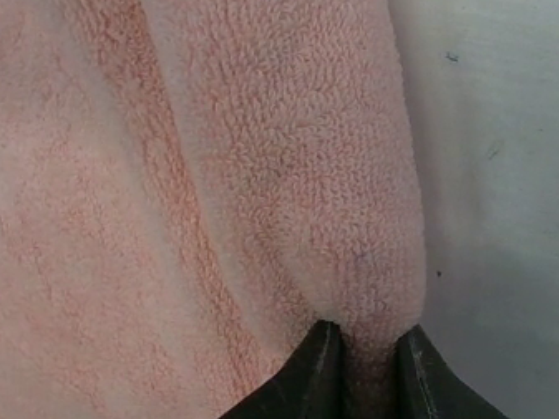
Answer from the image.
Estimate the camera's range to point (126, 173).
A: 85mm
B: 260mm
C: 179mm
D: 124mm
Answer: C
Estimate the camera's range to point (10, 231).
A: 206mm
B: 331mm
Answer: A
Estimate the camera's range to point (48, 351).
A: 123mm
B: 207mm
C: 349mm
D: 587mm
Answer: B
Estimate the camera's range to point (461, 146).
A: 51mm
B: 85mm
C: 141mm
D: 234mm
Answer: C
